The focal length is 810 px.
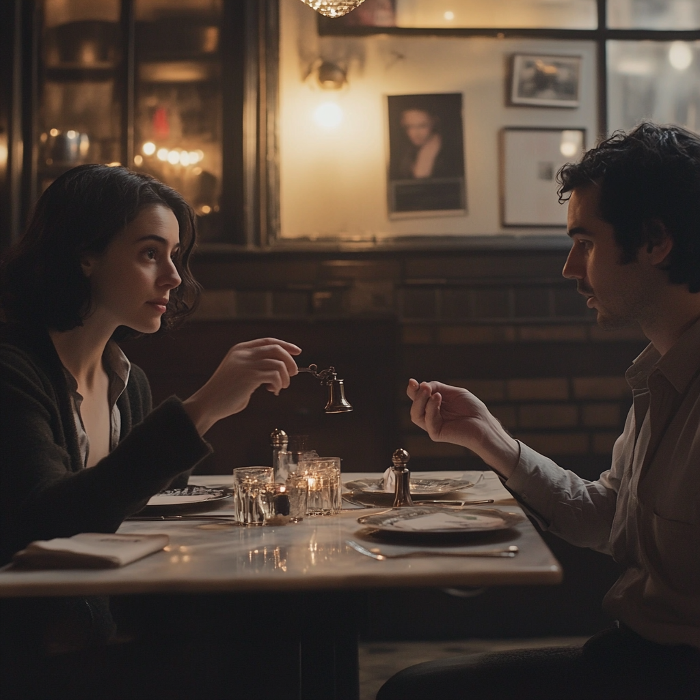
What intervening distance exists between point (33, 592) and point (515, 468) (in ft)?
3.16

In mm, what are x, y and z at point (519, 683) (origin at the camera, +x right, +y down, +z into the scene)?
(279, 549, 1332)

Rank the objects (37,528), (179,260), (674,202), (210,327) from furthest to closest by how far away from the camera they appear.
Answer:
1. (210,327)
2. (179,260)
3. (674,202)
4. (37,528)

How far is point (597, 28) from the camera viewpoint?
13.4 feet

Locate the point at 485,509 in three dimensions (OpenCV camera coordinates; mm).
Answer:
(249, 292, 1481)

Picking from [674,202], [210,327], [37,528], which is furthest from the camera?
[210,327]

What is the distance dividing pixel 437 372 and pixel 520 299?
21.7 inches

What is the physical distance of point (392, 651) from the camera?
10.0ft

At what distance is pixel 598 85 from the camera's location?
4082mm

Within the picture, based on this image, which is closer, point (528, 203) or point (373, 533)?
point (373, 533)

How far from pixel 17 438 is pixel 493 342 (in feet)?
9.70

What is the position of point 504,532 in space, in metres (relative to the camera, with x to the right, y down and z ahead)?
(0.25, 0.29, 1.31)

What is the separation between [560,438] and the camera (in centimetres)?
401

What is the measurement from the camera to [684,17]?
4105mm

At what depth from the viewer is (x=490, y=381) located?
400 cm

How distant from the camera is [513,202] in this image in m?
4.05

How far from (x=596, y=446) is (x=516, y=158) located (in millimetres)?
1488

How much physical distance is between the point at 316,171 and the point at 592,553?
2201mm

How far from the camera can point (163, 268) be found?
1795mm

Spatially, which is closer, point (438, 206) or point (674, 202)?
point (674, 202)

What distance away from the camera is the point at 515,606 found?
315 cm

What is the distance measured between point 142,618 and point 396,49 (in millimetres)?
3386

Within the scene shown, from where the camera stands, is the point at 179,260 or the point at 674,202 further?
the point at 179,260
